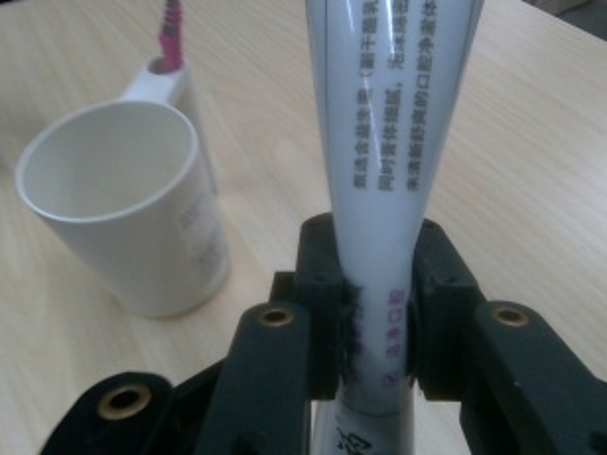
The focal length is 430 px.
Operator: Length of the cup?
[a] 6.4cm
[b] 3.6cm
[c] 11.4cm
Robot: [c]
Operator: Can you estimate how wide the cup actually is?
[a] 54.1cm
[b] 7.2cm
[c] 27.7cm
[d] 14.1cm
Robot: [b]
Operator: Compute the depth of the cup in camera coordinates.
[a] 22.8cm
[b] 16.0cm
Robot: [a]
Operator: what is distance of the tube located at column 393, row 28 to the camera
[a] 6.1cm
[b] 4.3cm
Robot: [a]
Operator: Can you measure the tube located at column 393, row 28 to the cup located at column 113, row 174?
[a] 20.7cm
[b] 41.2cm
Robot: [a]
